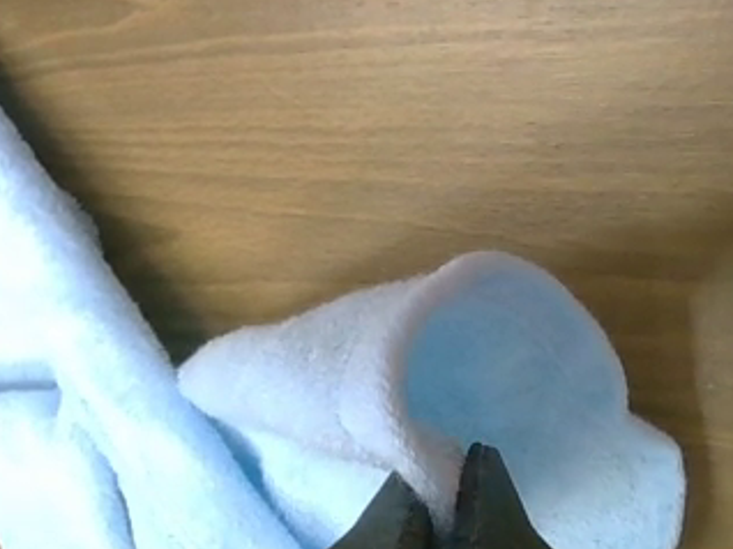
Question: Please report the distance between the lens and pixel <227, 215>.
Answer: 30.2 centimetres.

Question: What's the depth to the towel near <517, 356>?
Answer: 18.8 centimetres.

